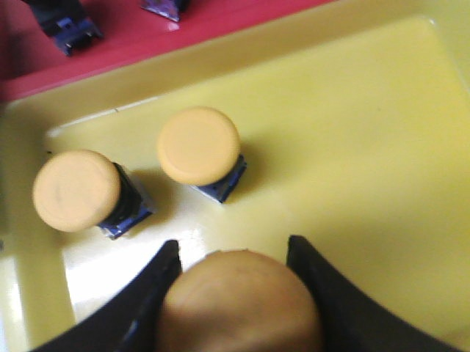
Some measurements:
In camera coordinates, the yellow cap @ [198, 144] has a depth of 6 in.
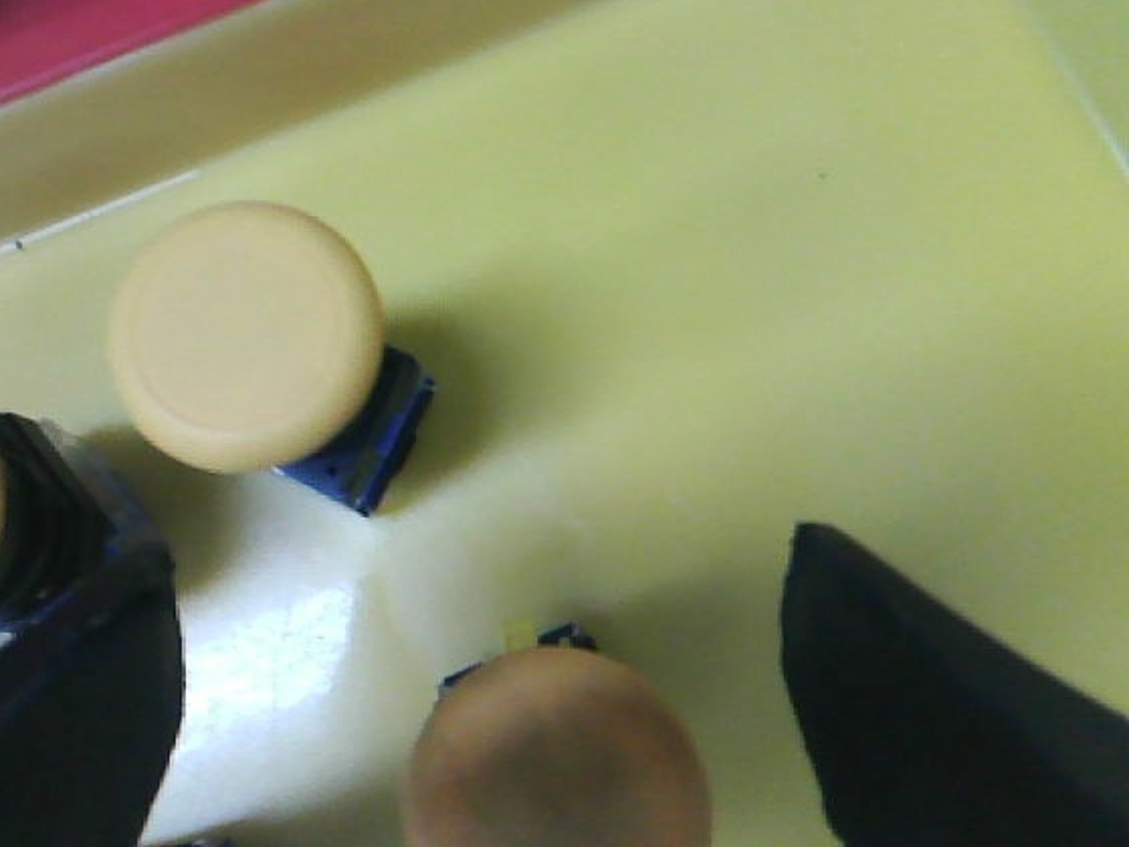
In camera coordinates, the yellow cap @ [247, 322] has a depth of 5 in.
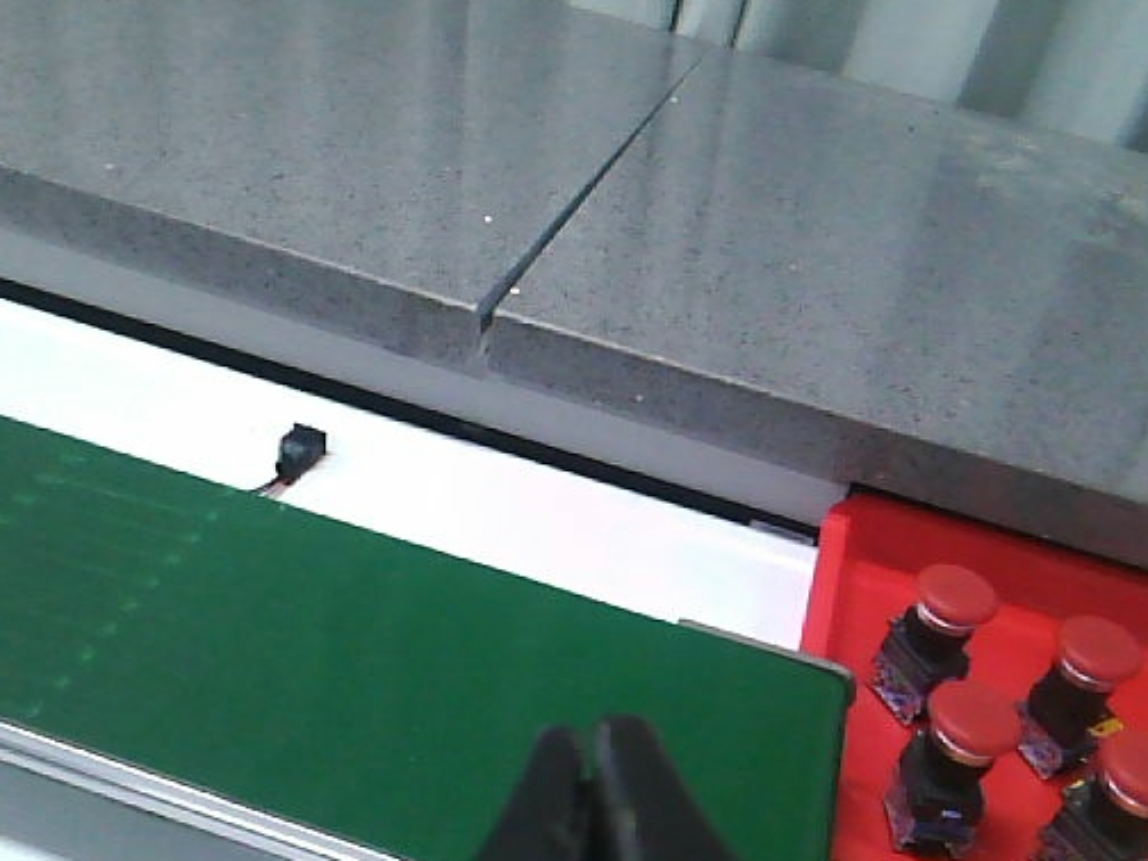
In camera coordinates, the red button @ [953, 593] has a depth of 20 in.
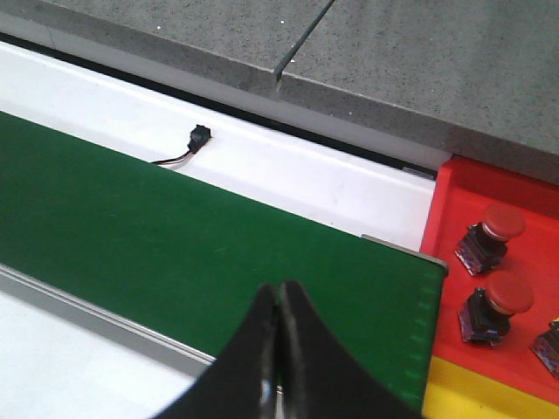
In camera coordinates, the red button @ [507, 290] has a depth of 14 in.
